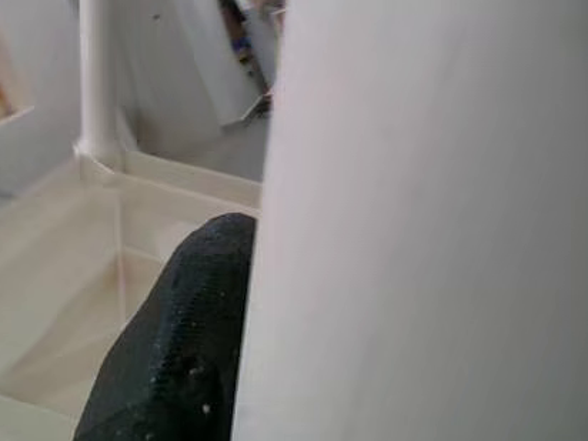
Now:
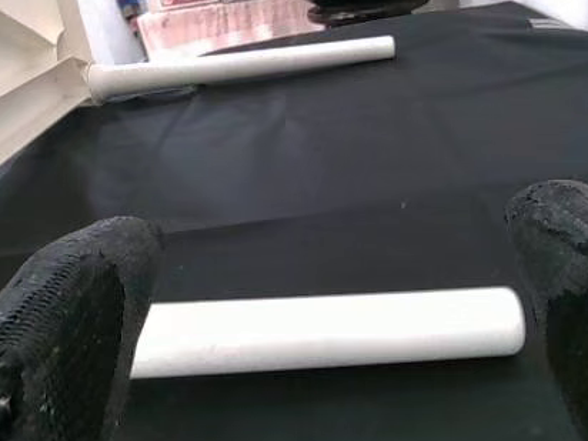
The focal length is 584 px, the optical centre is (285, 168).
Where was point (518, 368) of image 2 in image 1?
out of view
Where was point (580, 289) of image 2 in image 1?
on the gripper
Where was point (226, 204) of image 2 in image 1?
hidden
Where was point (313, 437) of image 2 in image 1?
out of view
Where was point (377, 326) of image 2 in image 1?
out of view
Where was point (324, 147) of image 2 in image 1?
hidden
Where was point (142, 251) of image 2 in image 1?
on the gripper
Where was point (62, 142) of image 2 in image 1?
hidden
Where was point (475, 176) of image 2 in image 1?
out of view
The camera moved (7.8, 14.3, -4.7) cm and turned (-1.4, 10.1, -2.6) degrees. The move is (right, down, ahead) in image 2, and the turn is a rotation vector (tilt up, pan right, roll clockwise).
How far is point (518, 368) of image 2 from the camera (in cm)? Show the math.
Match in image 1: out of view, so can't triangulate
Depth ≈ 23.3 cm
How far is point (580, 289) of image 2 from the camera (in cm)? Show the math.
Match in image 1: it moves with the camera, so can't triangulate
Depth ≈ 7.7 cm
